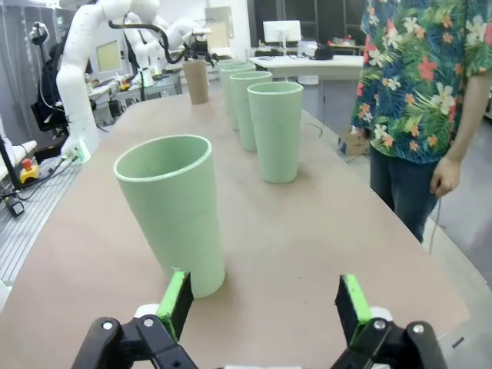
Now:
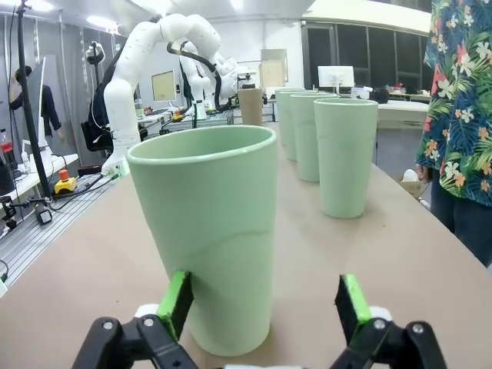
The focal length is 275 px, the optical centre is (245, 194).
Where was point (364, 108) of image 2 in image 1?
[290, 96]
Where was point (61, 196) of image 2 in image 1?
[28, 185]
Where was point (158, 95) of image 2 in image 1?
[104, 66]
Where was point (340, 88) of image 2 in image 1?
[287, 42]
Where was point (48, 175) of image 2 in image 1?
[14, 168]
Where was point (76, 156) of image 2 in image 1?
[34, 143]
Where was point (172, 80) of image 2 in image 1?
[116, 48]
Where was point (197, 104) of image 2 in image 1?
[143, 72]
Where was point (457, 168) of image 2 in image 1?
[385, 130]
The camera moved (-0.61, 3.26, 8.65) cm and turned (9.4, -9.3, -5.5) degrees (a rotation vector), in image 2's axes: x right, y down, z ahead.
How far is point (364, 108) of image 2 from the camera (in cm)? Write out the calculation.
Match in image 1: (290, 96)
Lens distortion: too large to triangulate
Depth by eye: about 30.0 cm
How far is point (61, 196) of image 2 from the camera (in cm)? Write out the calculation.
Match in image 1: (28, 185)
Lens distortion: too large to triangulate
Depth by eye: about 94.8 cm
